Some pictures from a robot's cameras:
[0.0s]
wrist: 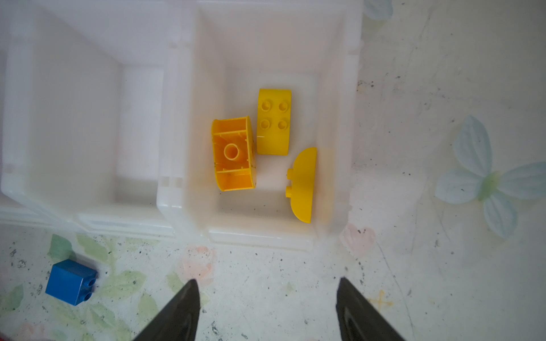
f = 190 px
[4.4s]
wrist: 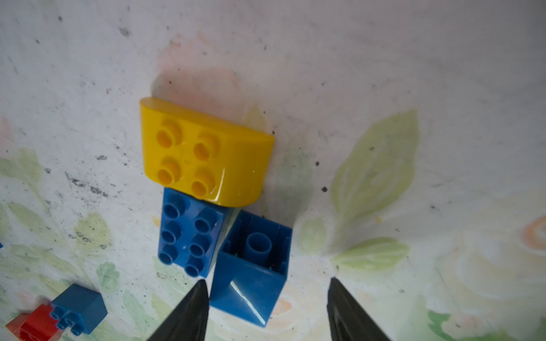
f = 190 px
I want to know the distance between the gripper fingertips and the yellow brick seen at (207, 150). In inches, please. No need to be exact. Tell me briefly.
Around 3 inches to the yellow brick seen at (207, 150).
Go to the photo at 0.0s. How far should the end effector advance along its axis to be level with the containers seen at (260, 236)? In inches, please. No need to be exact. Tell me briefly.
The containers seen at (260, 236): 3 inches.
